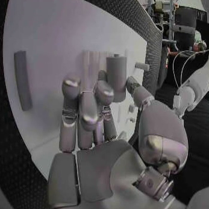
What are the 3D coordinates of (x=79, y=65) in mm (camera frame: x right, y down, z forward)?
(-39, -47, 116)

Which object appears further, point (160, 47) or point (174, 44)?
point (174, 44)

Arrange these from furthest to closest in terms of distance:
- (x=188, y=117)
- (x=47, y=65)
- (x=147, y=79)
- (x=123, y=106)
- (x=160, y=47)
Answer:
1. (x=188, y=117)
2. (x=160, y=47)
3. (x=147, y=79)
4. (x=123, y=106)
5. (x=47, y=65)

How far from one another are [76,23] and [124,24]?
0.127m

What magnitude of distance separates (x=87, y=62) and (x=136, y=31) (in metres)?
0.189

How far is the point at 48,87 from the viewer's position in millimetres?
95

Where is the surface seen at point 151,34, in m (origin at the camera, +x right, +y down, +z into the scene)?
(0.216, -0.266, 0.281)

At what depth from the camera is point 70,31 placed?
90mm

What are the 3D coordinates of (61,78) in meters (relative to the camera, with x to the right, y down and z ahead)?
(-0.061, -0.027, 0.104)

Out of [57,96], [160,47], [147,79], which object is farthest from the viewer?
[160,47]

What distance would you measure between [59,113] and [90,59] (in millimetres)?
84

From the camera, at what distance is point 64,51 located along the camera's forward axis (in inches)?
3.74

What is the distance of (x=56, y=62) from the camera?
9.2 cm

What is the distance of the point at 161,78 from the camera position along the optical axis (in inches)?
45.45

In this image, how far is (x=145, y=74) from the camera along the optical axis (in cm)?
32.5

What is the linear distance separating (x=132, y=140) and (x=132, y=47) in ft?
1.336

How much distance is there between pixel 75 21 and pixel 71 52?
3.8 centimetres

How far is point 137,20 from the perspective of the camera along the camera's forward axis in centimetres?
18.2

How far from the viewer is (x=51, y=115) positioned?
0.108 meters

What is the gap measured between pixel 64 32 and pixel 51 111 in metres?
0.088

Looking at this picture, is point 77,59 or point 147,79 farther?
point 147,79

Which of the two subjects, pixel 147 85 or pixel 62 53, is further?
pixel 147 85

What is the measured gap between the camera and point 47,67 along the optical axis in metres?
0.086
